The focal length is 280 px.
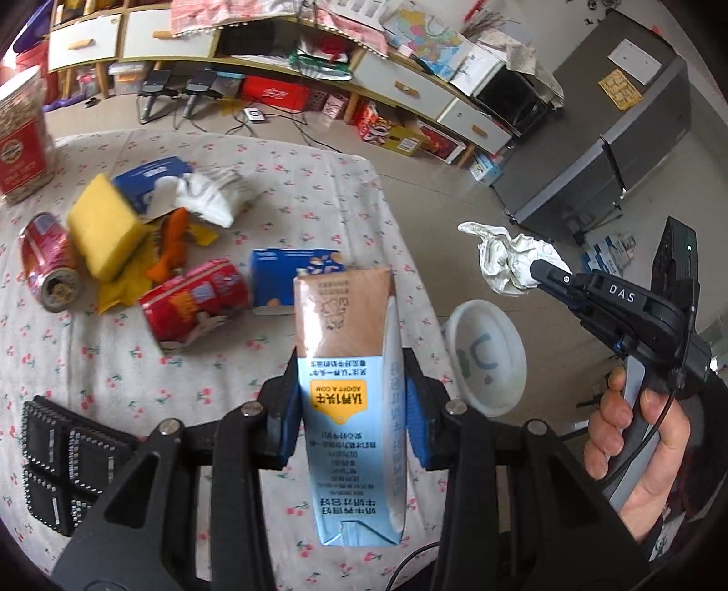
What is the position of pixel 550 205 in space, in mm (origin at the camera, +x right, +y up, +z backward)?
(1151, 464, -1275)

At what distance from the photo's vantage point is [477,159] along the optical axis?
1471mm

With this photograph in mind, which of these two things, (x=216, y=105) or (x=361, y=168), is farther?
(x=216, y=105)

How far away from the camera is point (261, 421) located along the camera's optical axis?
2.89 inches

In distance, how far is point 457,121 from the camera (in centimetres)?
110.9

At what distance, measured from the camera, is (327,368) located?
0.305 ft

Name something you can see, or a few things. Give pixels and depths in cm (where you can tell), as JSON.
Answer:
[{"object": "red label", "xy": [23, 137]}, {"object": "blue box", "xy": [282, 282], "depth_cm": 23.9}, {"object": "low cabinet", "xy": [296, 59], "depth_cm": 73.7}, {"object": "black ridged mat", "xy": [64, 459]}, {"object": "tall milk carton", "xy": [348, 364], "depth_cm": 9.3}, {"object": "cherry-print tablecloth", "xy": [137, 387], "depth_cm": 16.1}]

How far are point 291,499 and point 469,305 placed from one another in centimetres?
35.2

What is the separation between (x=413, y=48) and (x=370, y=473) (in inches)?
55.62

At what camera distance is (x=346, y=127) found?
109.3cm

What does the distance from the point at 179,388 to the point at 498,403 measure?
0.432 metres

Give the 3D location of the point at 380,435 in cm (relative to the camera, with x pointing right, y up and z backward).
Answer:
(1.0, -5.3, -8.8)

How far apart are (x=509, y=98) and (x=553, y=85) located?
0.862ft

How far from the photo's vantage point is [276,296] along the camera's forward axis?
9.28 inches

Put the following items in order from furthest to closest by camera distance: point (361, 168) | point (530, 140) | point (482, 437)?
point (530, 140) → point (361, 168) → point (482, 437)

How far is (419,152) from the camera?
1288mm

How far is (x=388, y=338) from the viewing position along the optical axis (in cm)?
9.5

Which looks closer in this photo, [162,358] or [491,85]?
[162,358]
